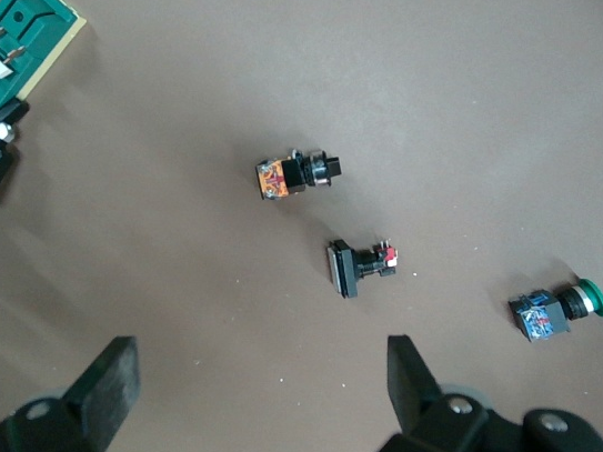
Q1. Looking at this frame, how far are the fingertips from the switch @ [27, 38]? I need it in m.
A1. The gap from the gripper tips to the switch @ [27, 38] is around 0.355 m.

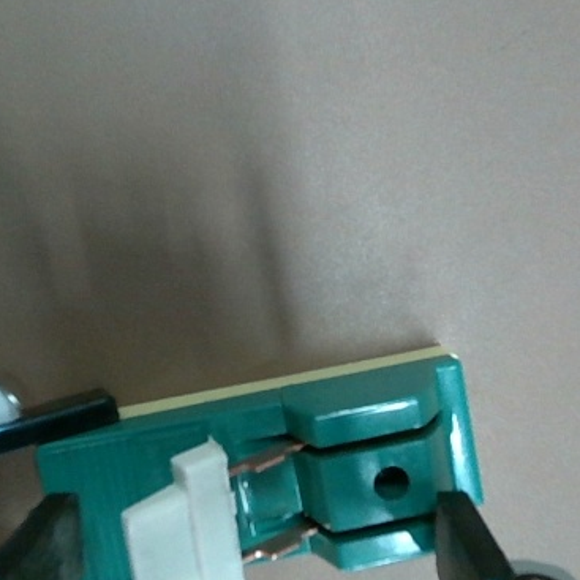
Q2. Looking at this frame, how far are the fingertips from the white handle @ [182, 528]? I need it in m.
A2. The gap from the gripper tips to the white handle @ [182, 528] is around 0.029 m.

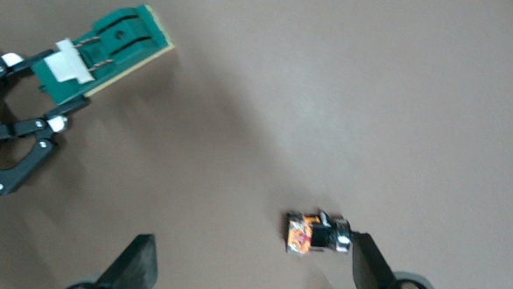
Q3. Looking at this frame, how far are the fingertips from the switch? I need it in m.
A3. The gap from the gripper tips to the switch is around 0.226 m.

